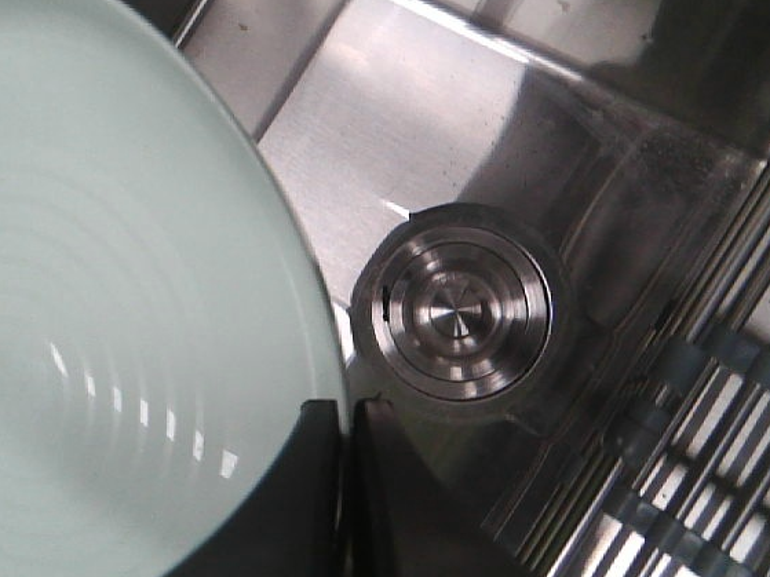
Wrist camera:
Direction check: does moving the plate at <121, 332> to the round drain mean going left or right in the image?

right

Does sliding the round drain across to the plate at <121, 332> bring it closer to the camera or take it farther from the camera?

closer

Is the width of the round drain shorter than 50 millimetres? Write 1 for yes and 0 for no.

0

